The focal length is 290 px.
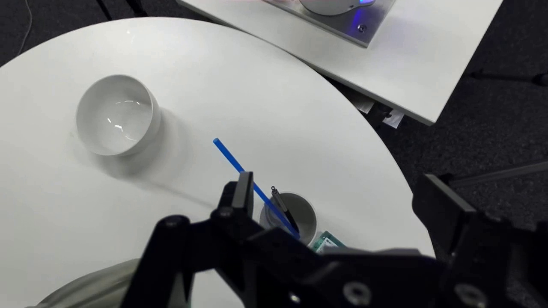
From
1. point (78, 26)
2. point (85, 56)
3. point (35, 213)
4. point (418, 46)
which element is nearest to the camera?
point (418, 46)

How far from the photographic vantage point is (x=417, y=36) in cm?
55.8

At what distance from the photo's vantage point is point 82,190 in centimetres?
60.2

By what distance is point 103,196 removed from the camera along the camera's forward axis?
59.3 cm

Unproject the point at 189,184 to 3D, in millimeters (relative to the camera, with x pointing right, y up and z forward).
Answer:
(-156, -60, 572)

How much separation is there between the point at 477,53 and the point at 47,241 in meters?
1.60

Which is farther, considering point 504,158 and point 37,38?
point 37,38

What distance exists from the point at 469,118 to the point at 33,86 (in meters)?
1.46

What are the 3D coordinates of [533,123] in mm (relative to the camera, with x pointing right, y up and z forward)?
(1058, 121, 1176)

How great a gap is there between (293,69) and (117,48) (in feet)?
1.29

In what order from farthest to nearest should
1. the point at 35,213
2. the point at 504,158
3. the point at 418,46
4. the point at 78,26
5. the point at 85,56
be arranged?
the point at 78,26
the point at 504,158
the point at 85,56
the point at 35,213
the point at 418,46

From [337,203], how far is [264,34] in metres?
0.37

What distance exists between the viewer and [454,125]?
3.986ft

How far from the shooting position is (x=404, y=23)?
0.56m

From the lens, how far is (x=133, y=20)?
2.127ft

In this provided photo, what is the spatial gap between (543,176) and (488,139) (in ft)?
0.83

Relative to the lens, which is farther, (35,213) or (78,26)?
(78,26)

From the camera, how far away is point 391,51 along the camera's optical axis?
1.836ft

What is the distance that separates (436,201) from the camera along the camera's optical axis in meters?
0.14

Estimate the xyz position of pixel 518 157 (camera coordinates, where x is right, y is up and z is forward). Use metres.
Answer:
(0.988, -0.016, 1.164)

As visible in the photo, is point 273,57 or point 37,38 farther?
point 37,38

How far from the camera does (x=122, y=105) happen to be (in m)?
0.59

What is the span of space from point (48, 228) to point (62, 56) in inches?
14.92
